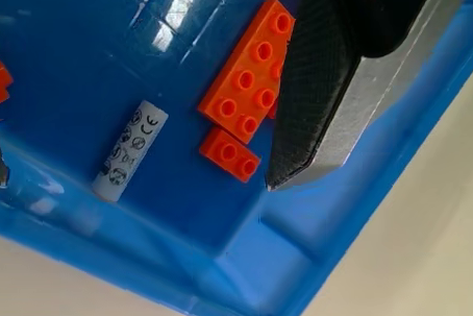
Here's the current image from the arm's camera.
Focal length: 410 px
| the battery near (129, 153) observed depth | 18.4 centimeters |
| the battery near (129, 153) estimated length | 4.7 centimeters |
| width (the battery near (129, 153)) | 1.3 centimeters |
